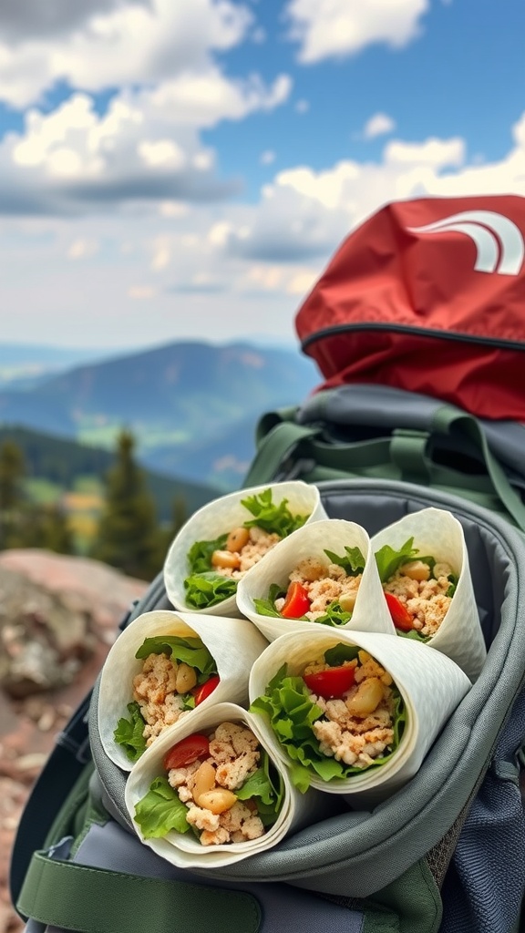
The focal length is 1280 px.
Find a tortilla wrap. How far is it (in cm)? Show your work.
Pixel: (187, 842)
Edges: (131, 774), (320, 817)
Size in the image = sqrt((320 - 131)**2 + (817 - 774)**2) = 194 px
Physical size ~ 10.1 cm
Distance from the camera = focal length * physical size / size in the image = 1280 * 10.1 / 194 = 66.6 cm
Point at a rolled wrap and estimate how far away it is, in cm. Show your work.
Pixel: (408, 677)
Edges: (259, 657), (442, 726)
Size in the image = sqrt((442 - 259)**2 + (726 - 657)**2) = 196 px
Physical size ~ 10.3 cm
Distance from the camera = focal length * physical size / size in the image = 1280 * 10.3 / 196 = 67.3 cm
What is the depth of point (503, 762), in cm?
75.3
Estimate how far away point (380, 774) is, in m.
0.660
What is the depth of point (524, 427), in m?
0.962
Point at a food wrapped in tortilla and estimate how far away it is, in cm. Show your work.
Pixel: (215, 791)
Edges: (127, 803), (317, 794)
Size in the image = sqrt((317 - 127)**2 + (803 - 794)**2) = 190 px
Physical size ~ 10.0 cm
Distance from the camera = focal length * physical size / size in the image = 1280 * 10.0 / 190 = 67.4 cm
